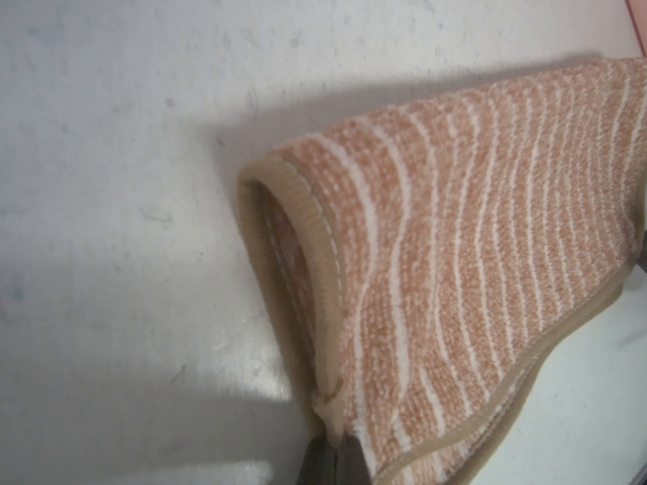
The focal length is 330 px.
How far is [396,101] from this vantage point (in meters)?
0.11

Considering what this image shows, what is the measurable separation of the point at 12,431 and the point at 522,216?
0.17 m

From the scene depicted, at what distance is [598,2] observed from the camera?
21.4 centimetres

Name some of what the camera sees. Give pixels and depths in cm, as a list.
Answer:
- dishcloth [474, 253]: 12.4 cm

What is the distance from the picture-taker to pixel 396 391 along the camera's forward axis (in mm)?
104

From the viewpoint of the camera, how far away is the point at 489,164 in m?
0.12

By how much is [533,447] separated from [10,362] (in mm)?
232

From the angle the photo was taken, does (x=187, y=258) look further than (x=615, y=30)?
No

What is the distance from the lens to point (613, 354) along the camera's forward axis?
0.838 feet

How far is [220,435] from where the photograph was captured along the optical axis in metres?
0.08

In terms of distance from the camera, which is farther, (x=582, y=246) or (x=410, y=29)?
(x=582, y=246)

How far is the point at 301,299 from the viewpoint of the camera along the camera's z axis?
8.5cm

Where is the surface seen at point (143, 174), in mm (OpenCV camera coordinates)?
(-39, -14, 67)

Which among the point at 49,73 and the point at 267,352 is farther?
the point at 267,352

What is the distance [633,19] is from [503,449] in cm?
28.1

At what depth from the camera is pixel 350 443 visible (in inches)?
3.25

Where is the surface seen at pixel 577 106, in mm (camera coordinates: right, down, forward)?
(115, -58, 162)

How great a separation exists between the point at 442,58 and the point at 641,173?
0.19m
